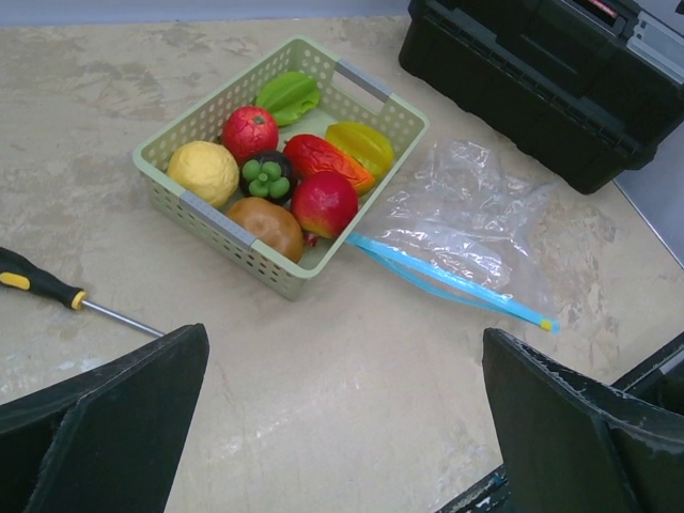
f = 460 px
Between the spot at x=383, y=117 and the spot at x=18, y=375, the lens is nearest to the spot at x=18, y=375.
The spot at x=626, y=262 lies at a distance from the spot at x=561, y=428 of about 719 mm.
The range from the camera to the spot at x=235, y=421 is 426 mm.
